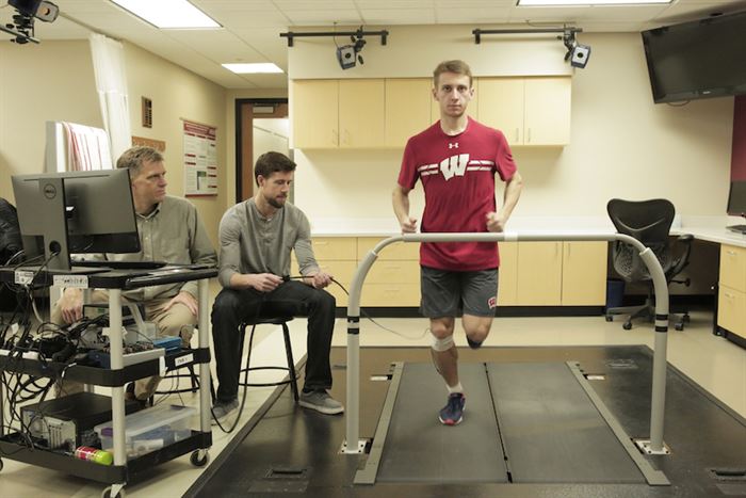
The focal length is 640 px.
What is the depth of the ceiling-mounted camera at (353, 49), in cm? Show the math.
Opposite edges: (354, 31), (353, 67)
True size ~ 30.5 cm
Apparent size = sqrt((354 - 353)**2 + (67 - 31)**2) = 36 px
Distance = focal length * true size / apparent size = 640 * 30.5 / 36 = 542.2 cm
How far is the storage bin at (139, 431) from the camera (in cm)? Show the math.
Opposite edges: (101, 447), (197, 412)
True size ~ 39.1 cm
Apparent size = sqrt((197 - 101)**2 + (447 - 412)**2) = 102 px
Distance = focal length * true size / apparent size = 640 * 39.1 / 102 = 245.3 cm
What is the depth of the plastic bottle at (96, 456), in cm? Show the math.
Opposite edges: (74, 451), (113, 459)
True size ~ 13.9 cm
Apparent size = sqrt((113 - 74)**2 + (459 - 451)**2) = 40 px
Distance = focal length * true size / apparent size = 640 * 13.9 / 40 = 222.4 cm
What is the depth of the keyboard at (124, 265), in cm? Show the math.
Opposite edges: (71, 264), (165, 265)
True size ~ 37.6 cm
Apparent size = sqrt((165 - 71)**2 + (265 - 264)**2) = 94 px
Distance = focal length * true size / apparent size = 640 * 37.6 / 94 = 256.0 cm
